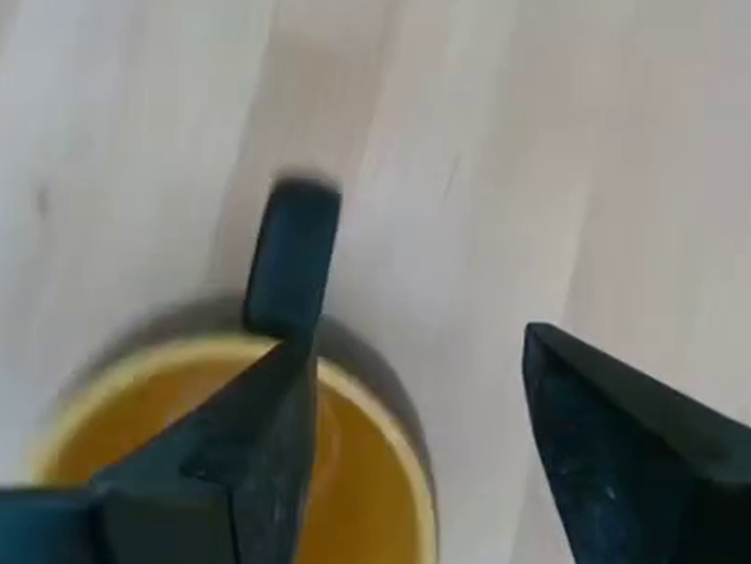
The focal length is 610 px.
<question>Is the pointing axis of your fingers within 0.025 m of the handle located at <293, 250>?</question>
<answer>No.</answer>
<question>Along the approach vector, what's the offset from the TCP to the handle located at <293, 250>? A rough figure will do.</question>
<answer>About 0.11 m.</answer>
